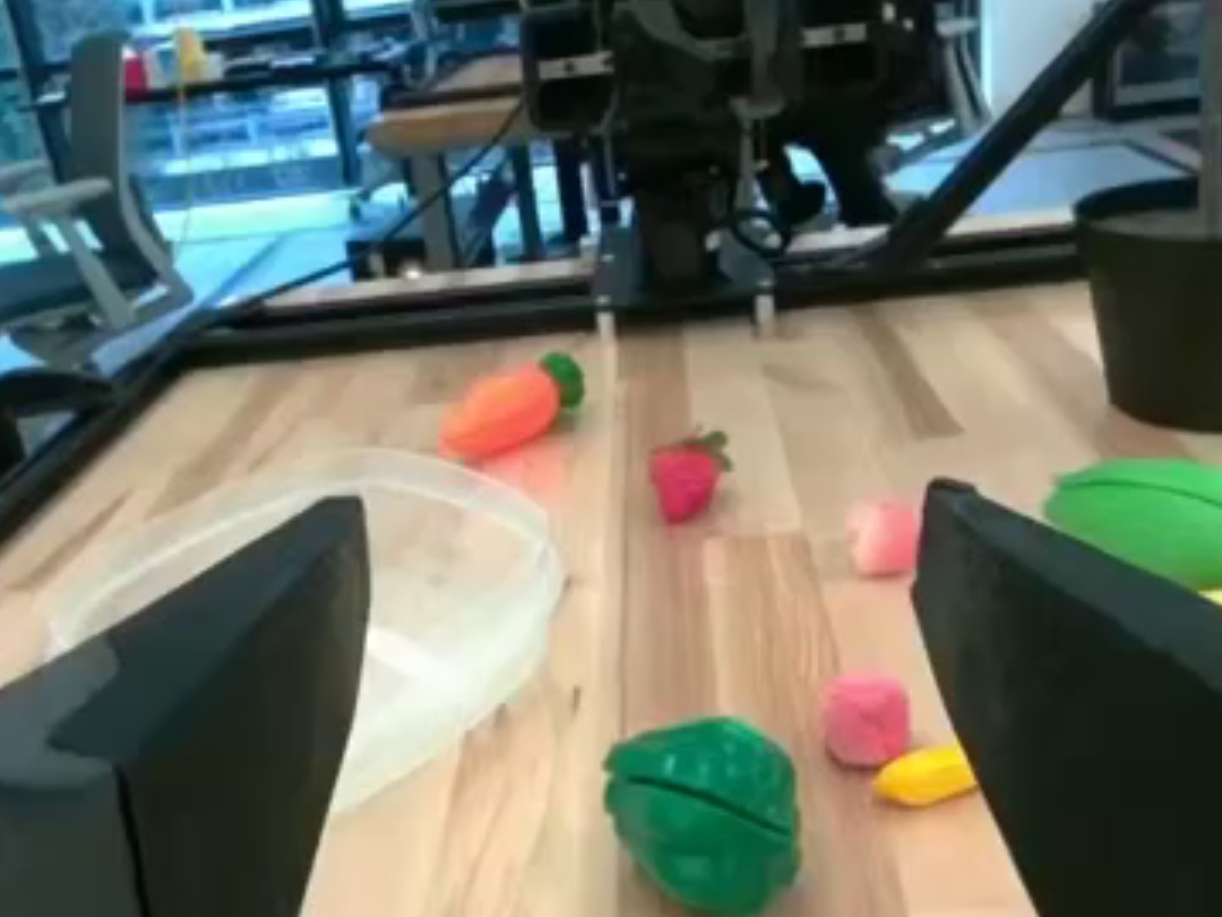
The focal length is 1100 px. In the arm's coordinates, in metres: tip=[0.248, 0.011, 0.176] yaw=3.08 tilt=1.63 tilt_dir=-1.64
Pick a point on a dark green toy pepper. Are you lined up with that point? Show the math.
Dark green toy pepper: pixel (704, 779)
Going straight down, the gripper lands: below the image
Error right in the image ≈ 0.017 m
Error up in the image ≈ 0.142 m
Image right, in the arm's axes = (cos(yaw), sin(yaw)) = (cos(3.08), sin(3.08)) = (-0.998, 0.062)
Image up, in the arm's axes = (-sin(yaw), cos(yaw)) = (-0.062, -0.998)
Move = error right × image right + error up × image up = 0.017 × (-0.998, 0.062) + 0.142 × (-0.062, -0.998) = (-0.026, -0.141) m
Goal = tip + move = (0.248, 0.011) + (-0.026, -0.141) = (0.222, -0.130) m
Distance to move = √((-0.026)² + (-0.141)²) = 0.143 m
Lined up (within 0.02 m)? 0.143 ≥ 0.02, so no
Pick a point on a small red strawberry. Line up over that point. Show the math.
Small red strawberry: pixel (690, 466)
Going straight down, the gripper lands: below the image
Error right in the image ≈ 0.043 m
Error up in the image ≈ 0.363 m
Image right, in the arm's axes = (cos(yaw), sin(yaw)) = (cos(3.08), sin(3.08)) = (-0.998, 0.062)
Image up, in the arm's axes = (-sin(yaw), cos(yaw)) = (-0.062, -0.998)
Move = error right × image right + error up × image up = 0.043 × (-0.998, 0.062) + 0.363 × (-0.062, -0.998) = (-0.065, -0.360) m
Goal = tip + move = (0.248, 0.011) + (-0.065, -0.360) = (0.183, -0.349) m
Distance to move = √((-0.065)² + (-0.360)²) = 0.366 m
Lined up to begin with (within 0.02 m)? 0.366 ≥ 0.02, so no
